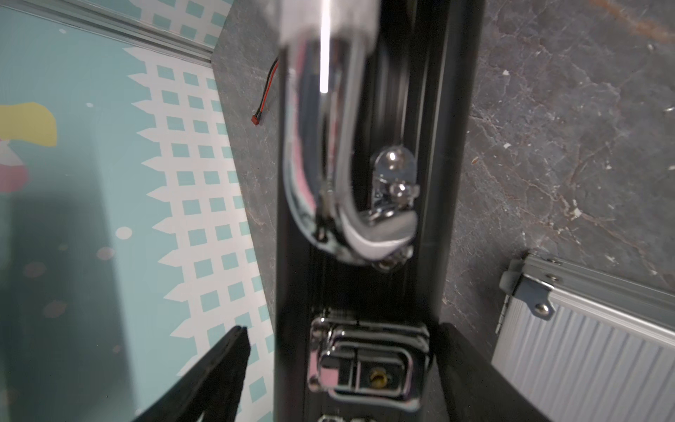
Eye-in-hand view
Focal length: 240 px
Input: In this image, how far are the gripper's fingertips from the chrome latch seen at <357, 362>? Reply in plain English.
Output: The separation between the fingertips and the chrome latch seen at <357, 362> measures 2 cm.
